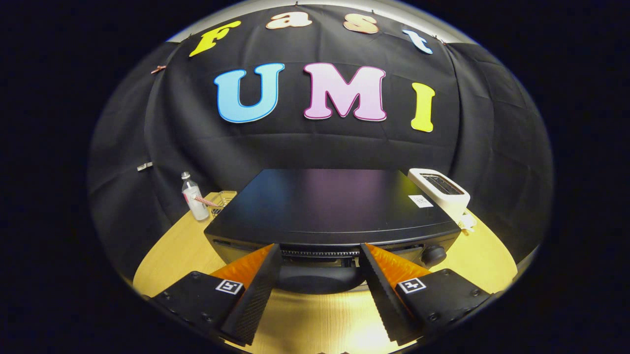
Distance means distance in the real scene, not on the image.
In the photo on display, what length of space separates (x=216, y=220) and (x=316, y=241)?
130 mm

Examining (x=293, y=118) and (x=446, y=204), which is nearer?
(x=446, y=204)

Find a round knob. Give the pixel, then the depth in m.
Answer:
(434, 254), 0.143 m

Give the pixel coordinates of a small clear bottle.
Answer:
[190,195]

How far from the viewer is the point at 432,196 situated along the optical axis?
309 mm

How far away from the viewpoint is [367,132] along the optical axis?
63.3 centimetres

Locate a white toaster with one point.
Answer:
(440, 189)

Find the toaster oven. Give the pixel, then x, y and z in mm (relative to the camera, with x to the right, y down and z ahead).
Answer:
(330, 206), at (13, 34, 204)

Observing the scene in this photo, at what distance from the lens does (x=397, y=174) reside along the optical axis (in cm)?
31.0

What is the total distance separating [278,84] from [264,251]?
66.6 centimetres

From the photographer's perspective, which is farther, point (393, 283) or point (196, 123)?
point (196, 123)

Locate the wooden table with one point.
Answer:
(172, 250)

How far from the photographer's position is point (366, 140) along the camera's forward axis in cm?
65.0

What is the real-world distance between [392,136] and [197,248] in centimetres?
86.1

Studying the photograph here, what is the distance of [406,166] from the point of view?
718 millimetres

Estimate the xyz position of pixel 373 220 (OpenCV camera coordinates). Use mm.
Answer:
(62, 48, 175)

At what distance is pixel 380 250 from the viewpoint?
12.4cm

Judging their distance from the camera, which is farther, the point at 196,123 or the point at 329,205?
the point at 196,123

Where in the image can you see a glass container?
[222, 200]

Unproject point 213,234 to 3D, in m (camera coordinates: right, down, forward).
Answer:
(-0.121, 0.066, 0.145)

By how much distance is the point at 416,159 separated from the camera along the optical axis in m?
0.707

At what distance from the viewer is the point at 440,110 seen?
600 mm

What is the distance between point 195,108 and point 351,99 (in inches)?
27.53
